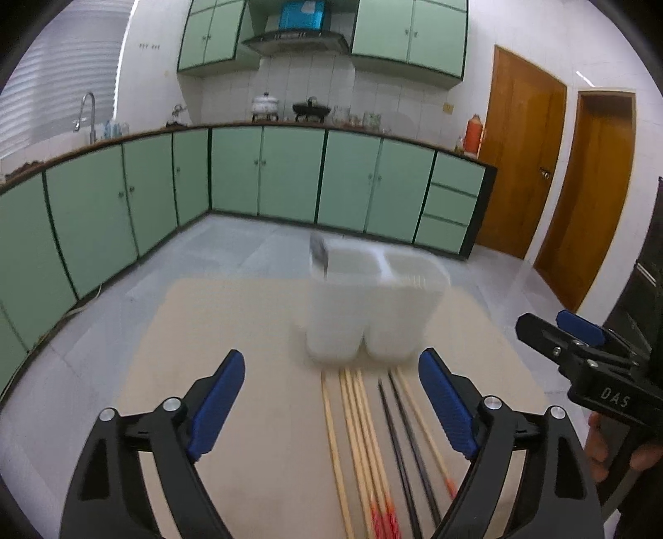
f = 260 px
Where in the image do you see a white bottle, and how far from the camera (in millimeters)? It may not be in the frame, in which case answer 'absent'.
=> absent
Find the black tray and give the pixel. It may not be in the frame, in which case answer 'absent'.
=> absent
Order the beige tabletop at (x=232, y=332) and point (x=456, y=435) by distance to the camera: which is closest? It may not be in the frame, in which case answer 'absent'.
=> Point (x=456, y=435).
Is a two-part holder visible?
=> Yep.
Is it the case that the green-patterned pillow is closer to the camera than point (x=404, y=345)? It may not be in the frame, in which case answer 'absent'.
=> absent
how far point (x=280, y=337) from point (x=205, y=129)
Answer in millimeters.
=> 1914 millimeters.
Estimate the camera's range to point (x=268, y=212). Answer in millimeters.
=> 1855 millimeters.
